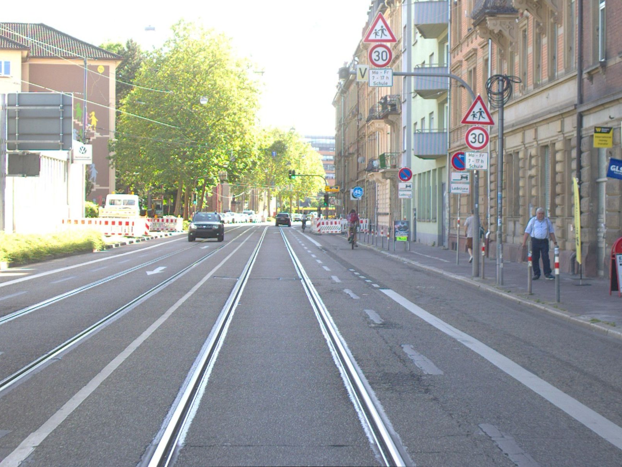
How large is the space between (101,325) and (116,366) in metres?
4.78

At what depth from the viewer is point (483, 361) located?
1403 centimetres

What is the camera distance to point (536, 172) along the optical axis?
39558 millimetres

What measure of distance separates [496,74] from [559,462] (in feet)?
131

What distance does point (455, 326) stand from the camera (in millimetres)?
18713

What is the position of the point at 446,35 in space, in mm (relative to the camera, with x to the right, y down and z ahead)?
(6078, -8834, 59978)

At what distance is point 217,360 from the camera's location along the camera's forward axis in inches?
546

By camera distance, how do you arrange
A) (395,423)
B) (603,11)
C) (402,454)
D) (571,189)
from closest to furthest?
(402,454) < (395,423) < (603,11) < (571,189)

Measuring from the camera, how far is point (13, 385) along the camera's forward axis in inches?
459

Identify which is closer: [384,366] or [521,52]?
[384,366]

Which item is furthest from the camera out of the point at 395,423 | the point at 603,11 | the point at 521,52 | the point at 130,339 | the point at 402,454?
the point at 521,52

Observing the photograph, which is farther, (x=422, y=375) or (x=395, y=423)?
(x=422, y=375)

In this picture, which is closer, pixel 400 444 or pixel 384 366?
pixel 400 444

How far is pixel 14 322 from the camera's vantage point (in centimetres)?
1788

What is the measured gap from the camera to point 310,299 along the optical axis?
23.7 metres

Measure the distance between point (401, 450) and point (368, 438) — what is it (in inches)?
27.3

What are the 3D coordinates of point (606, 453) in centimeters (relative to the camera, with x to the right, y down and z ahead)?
(195, 144, 883)

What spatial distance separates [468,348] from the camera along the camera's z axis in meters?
15.5

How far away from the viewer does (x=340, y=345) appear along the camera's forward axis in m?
15.8

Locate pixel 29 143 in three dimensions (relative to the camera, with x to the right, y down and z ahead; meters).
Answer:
(-12.86, -4.07, 60.72)

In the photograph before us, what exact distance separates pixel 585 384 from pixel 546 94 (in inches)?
1035

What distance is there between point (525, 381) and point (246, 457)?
4.80 m

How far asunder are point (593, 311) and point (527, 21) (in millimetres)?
21165
